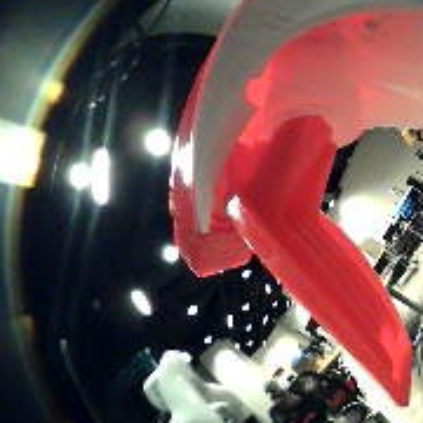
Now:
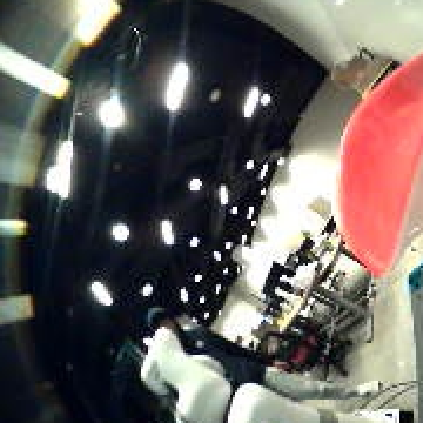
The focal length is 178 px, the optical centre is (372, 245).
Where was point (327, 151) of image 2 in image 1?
[379, 196]
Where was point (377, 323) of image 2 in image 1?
out of view
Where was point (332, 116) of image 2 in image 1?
[378, 159]
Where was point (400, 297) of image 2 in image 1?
out of view
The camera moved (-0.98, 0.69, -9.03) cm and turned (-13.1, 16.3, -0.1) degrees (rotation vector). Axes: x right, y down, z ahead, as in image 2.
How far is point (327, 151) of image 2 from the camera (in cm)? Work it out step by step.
In image 1: (379, 196)
Lens distortion: too large to triangulate
Depth by eye ≈ 481.6 cm
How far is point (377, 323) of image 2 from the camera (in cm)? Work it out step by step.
In image 1: out of view, so can't triangulate
Depth by eye ≈ 182.9 cm
